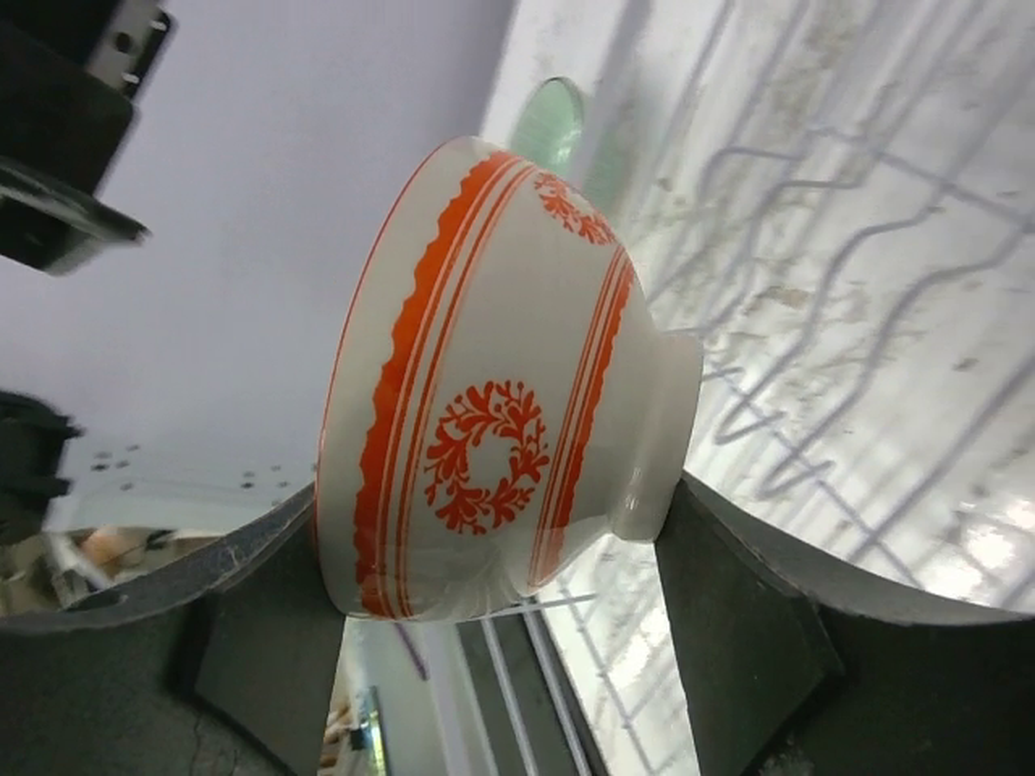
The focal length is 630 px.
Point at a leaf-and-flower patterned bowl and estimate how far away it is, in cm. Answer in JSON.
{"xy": [511, 403], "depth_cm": 10.4}
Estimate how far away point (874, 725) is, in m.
0.057
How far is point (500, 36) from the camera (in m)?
0.686
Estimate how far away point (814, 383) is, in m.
0.278
